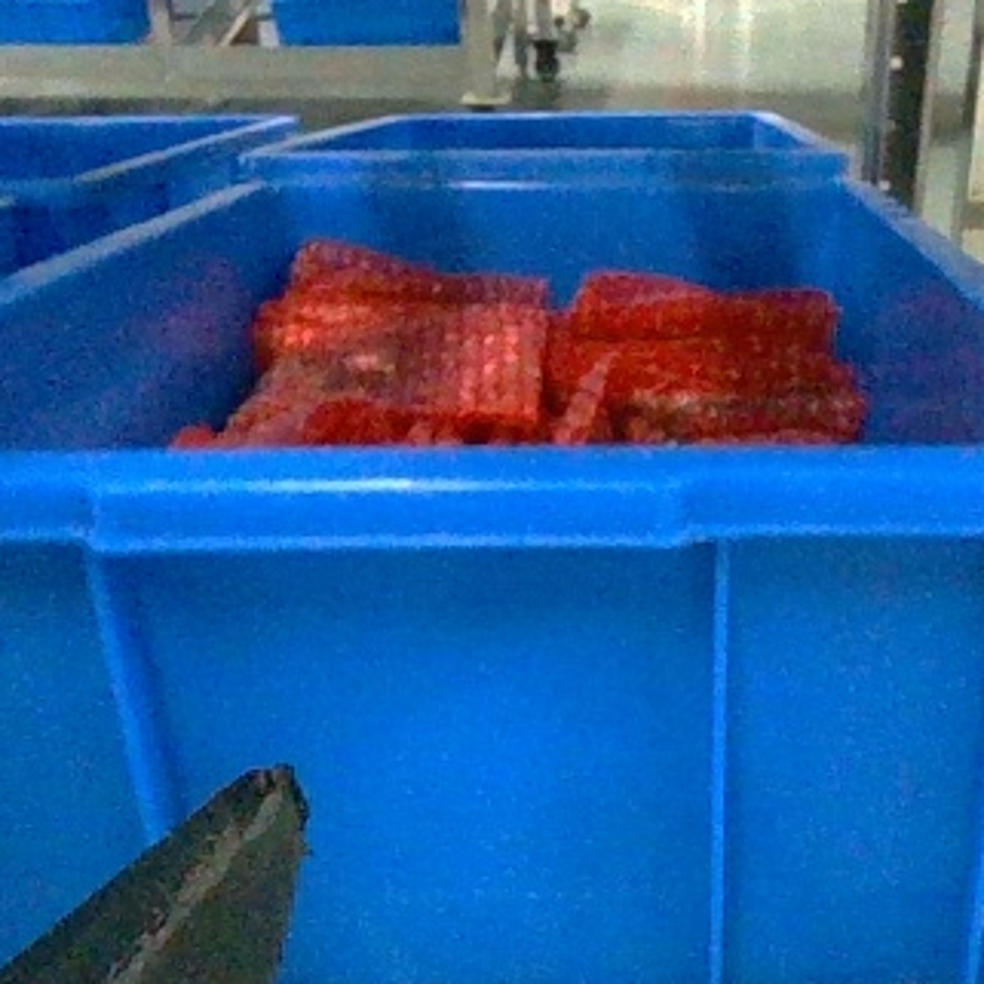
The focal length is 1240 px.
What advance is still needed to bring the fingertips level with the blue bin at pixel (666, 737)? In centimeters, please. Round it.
14 cm or so.
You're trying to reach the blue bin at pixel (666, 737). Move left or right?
From what I can see, left.
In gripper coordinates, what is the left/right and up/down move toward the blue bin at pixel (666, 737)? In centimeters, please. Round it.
It's 1 cm left and 11 cm down.
